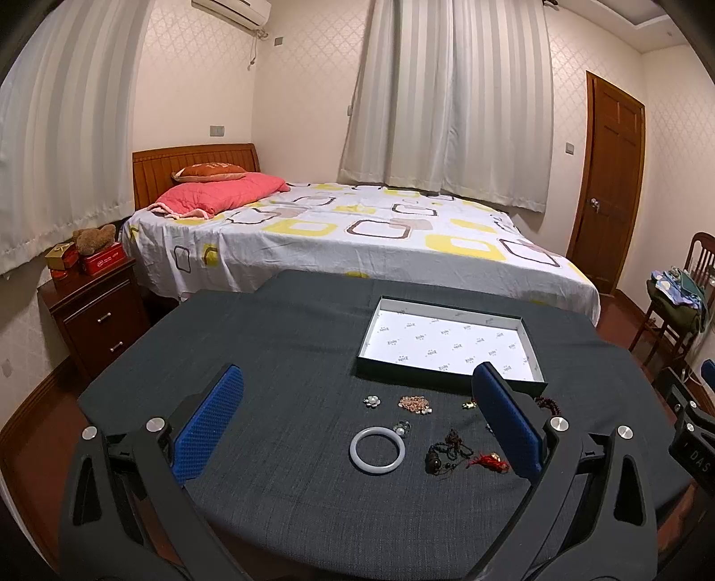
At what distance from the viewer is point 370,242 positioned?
0.841 m

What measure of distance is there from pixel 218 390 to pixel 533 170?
2.323 metres

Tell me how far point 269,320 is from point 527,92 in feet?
7.609

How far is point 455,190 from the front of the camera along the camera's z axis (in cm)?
190.7

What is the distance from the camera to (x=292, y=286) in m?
0.713

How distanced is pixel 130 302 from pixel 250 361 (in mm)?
920

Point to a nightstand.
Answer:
(98,308)

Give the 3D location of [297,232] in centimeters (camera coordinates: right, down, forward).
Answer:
(-20.4, -19.0, 90.1)

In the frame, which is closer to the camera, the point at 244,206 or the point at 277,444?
the point at 277,444

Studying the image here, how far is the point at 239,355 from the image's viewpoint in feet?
1.459

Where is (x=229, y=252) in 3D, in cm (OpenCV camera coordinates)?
(-45.5, -12.8, 89.4)

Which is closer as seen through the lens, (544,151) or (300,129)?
(544,151)

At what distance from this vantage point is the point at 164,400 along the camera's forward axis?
0.327 m

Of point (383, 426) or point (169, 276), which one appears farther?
point (169, 276)

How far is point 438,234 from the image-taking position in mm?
941

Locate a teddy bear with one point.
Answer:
(94, 236)

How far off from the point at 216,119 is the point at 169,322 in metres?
1.867

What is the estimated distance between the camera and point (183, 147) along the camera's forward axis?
1.331m

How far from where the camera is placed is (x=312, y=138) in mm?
2020
